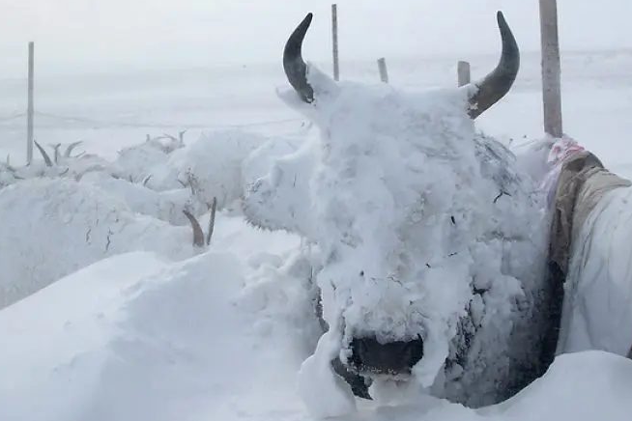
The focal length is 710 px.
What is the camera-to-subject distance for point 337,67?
15667 millimetres

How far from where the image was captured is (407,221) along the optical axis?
324cm

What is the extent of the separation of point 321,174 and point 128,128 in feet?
87.3

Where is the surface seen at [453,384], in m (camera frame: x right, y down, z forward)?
(0.76, 0.96, 3.92)

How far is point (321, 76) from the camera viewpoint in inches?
146

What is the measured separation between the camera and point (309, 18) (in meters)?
3.58

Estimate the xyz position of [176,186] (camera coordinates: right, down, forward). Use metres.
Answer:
(-2.54, -0.43, 12.97)

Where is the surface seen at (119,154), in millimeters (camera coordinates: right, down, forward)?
(-4642, -1312, 16852)

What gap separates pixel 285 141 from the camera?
39.7 ft

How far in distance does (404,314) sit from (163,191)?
910cm

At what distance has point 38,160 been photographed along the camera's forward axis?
54.1ft

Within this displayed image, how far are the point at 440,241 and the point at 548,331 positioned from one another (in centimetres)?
176

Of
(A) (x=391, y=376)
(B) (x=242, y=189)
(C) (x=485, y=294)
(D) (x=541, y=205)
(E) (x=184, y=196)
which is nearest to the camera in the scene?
(A) (x=391, y=376)

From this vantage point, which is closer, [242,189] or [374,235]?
[374,235]

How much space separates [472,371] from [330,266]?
1.23 m

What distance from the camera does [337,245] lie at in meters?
3.31

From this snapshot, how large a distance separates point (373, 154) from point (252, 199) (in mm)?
1033

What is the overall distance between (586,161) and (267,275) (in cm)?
261

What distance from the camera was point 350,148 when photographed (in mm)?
3384

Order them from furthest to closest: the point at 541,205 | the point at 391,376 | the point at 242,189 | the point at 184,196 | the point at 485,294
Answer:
the point at 242,189 → the point at 184,196 → the point at 541,205 → the point at 485,294 → the point at 391,376

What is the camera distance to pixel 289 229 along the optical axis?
4186mm

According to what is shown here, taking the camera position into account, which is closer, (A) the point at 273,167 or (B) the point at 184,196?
(A) the point at 273,167

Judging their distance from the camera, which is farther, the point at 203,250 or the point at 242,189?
the point at 242,189
